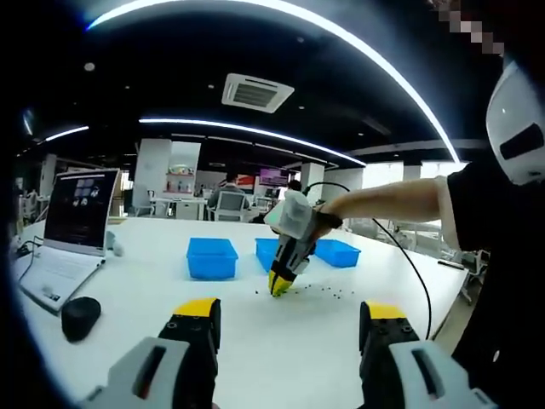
If I'm looking through this camera, how far away is the surface at (158, 112) (m)?
The depth is 2.46 m.
How far do you reckon the surface at (238, 136) is from the surface at (324, 189) (m)?
Roughly 2.83 m in a straight line.
What depth would a depth sensor at the camera report for the surface at (402, 100) (m)?
Roughly 1.75 m.
